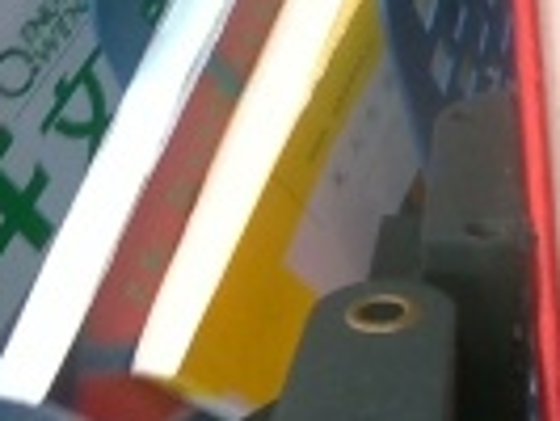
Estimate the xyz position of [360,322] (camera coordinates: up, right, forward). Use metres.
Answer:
(-0.008, 0.006, 0.072)

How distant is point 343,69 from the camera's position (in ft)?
0.894

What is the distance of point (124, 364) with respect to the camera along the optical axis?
0.796ft

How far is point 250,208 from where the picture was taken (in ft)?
0.823

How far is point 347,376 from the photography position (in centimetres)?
6.5

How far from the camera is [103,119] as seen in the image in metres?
0.329

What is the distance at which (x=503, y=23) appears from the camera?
0.275 meters

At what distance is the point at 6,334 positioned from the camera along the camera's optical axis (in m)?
0.317

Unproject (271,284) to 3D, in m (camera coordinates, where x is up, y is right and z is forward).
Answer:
(-0.020, -0.001, 0.261)

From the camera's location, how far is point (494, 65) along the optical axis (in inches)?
10.71

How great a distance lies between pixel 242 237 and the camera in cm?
24.9

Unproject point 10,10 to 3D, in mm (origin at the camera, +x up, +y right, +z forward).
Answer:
(61, -79, 293)

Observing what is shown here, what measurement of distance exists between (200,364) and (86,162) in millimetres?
109
